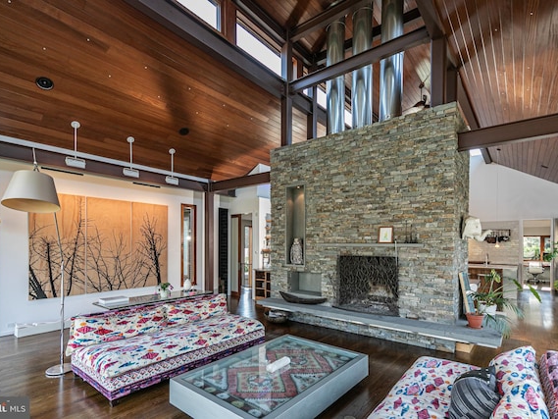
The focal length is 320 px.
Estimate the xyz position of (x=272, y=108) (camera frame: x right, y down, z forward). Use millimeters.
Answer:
(-145, -2098, 6616)

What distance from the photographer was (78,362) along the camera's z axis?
344cm

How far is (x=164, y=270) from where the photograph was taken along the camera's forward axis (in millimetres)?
7594

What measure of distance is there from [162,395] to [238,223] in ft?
20.0

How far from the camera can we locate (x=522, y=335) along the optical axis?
5.24 metres

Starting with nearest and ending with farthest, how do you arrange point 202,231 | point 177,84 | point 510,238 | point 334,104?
point 177,84, point 334,104, point 202,231, point 510,238

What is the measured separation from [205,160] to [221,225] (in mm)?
2265

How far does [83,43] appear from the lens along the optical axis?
160 inches

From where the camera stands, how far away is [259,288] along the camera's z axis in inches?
324

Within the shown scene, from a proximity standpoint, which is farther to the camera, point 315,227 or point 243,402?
point 315,227

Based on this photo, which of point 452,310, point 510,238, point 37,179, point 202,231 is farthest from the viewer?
point 510,238

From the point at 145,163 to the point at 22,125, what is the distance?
2.32 m

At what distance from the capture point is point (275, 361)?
3.24m

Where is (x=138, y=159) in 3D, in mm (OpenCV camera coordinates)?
(-2969, -1057, 6702)

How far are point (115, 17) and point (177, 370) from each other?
4.28 metres

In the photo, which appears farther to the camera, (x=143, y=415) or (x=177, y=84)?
(x=177, y=84)

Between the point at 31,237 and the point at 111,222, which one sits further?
the point at 111,222

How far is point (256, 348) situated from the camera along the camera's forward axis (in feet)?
12.0

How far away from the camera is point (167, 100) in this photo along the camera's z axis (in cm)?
540

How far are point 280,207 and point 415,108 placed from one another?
2.94 m

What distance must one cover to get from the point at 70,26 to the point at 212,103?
238cm

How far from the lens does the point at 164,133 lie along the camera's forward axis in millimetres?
6225

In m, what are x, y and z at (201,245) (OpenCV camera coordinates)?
(-2.07, 0.97, 8.48)
